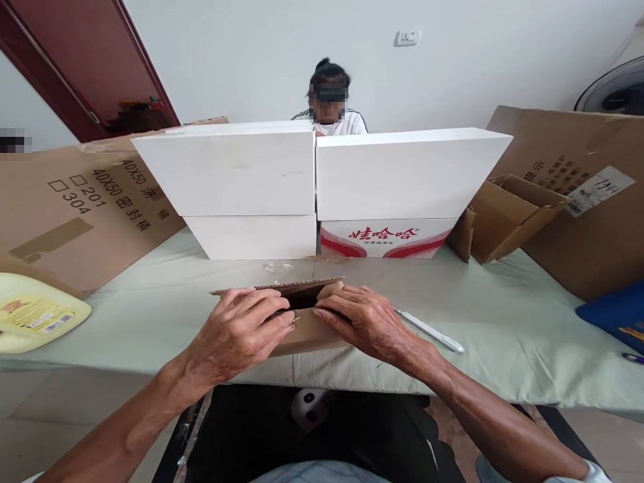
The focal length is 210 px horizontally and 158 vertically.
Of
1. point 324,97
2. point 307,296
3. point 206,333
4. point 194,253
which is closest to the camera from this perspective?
point 206,333

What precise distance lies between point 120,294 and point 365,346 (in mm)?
670

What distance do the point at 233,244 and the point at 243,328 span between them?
457 mm

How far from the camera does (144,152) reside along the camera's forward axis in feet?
1.247

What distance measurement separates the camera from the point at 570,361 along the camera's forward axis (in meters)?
0.448

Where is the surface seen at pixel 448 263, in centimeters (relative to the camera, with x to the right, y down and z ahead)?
(36.5, 8.9, 66.8)

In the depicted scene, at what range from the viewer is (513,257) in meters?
0.685

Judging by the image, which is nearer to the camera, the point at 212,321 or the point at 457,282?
the point at 212,321

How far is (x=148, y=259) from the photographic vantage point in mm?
637

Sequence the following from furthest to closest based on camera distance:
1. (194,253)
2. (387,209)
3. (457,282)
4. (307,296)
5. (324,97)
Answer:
(324,97)
(194,253)
(457,282)
(387,209)
(307,296)

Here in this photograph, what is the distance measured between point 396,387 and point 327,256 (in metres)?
0.413

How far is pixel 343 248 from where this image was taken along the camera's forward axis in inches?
25.71

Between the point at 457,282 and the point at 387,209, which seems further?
the point at 457,282

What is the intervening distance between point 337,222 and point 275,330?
40.1cm

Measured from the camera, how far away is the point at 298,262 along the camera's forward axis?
65.2 centimetres

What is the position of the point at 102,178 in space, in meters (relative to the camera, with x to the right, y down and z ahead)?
(-0.588, -0.223, 0.505)

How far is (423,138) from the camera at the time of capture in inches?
16.48

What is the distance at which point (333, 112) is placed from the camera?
1.041 m

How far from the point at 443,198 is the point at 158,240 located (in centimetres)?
90.9

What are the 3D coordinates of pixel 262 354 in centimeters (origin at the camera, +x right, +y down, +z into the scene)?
(-6.8, 16.8, 22.9)

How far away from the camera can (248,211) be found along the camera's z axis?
1.665 ft

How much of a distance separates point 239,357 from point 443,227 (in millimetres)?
572

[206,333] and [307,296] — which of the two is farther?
[307,296]
